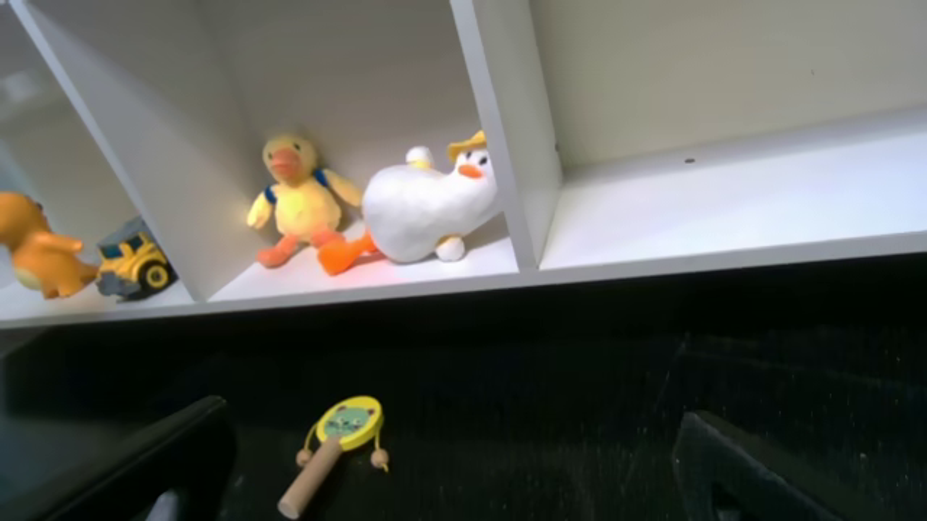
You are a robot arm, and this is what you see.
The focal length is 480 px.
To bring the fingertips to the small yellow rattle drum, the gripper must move 84 millimeters to the left, 190 millimeters down and 170 millimeters forward.
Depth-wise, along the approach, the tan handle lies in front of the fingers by 135 millimeters.
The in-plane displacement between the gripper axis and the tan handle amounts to 98 millimeters to the left and 192 millimeters down.
